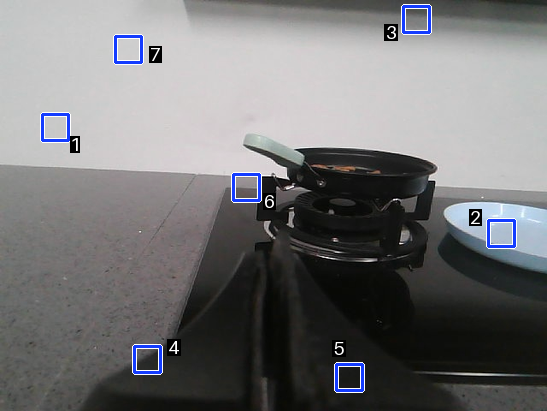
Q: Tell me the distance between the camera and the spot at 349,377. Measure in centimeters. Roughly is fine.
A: 6 cm.
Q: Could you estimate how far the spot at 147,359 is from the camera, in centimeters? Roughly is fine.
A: 6 cm.
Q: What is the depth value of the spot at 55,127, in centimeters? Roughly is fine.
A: 72 cm.
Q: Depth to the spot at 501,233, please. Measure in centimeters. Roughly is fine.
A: 51 cm.
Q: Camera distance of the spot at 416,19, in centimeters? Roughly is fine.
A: 68 cm.
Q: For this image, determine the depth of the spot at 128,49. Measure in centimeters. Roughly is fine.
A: 68 cm.
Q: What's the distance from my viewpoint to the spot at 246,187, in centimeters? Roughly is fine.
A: 68 cm.
